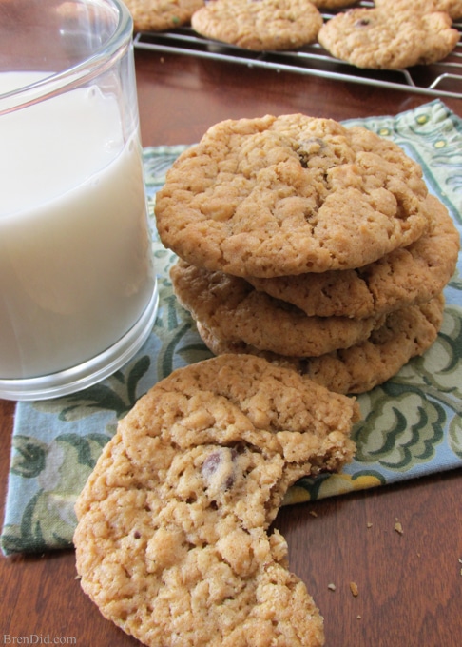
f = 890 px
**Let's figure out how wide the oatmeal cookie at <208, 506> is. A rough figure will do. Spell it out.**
seventy-three millimetres

